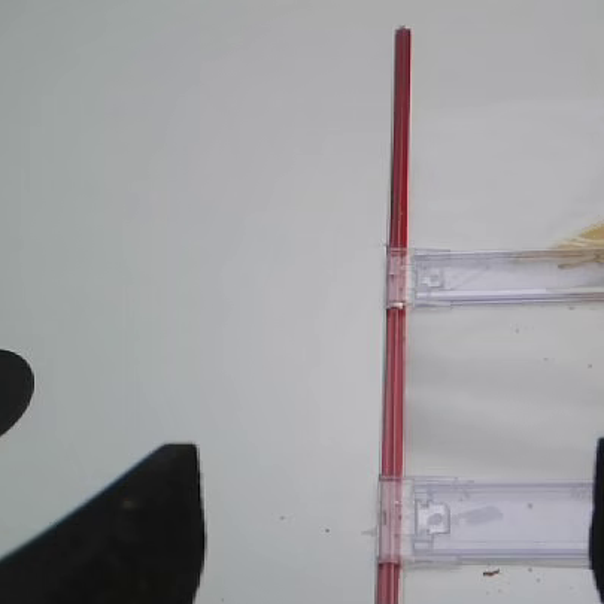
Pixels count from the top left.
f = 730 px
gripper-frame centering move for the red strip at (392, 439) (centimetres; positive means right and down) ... [0.1, 11.2]
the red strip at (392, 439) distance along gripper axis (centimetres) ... 20.8
